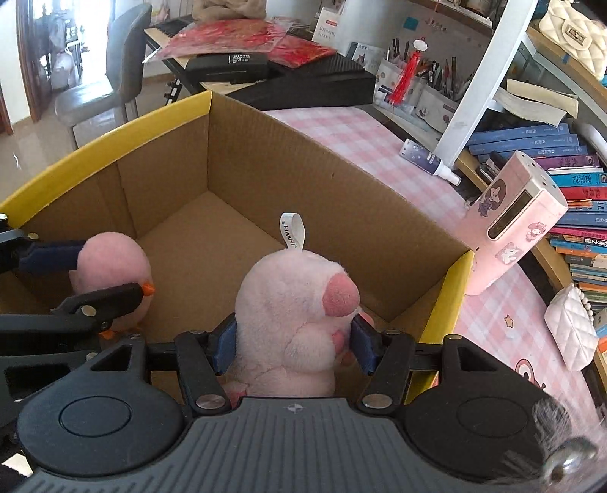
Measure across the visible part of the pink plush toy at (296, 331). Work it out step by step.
True size ≈ 4.9 cm
Opposite edges: (237, 323), (348, 338)
Size in pixels = √((348 − 237)² + (338 − 323)²) = 112 px
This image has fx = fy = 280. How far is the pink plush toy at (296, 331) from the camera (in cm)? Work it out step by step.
Depth = focal length × true size / size in pixels = 280 × 4.9 / 112 = 12.2 cm
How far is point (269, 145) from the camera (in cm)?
20.8
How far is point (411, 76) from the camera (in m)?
0.412
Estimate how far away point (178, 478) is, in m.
0.033
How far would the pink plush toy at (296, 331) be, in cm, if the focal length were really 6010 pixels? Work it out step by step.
Depth = focal length × true size / size in pixels = 6010 × 4.9 / 112 = 262.9 cm
